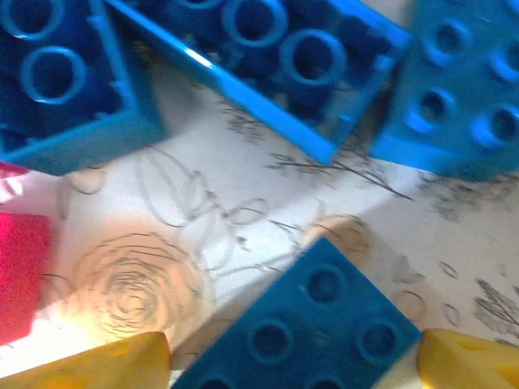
**Question:** For the blue brick @ (319, 338), what's the left/right correction for the gripper?
**Answer:** 0.5 cm right.

**Question:** How far is the blue brick @ (319, 338) from me, looking through this camera?
**Answer:** Approximately 7.7 cm.

**Question:** What's the image-vertical offset of the blue brick @ (319, 338) from the gripper's line in the wrist camera?
**Answer:** 1.5 cm up.

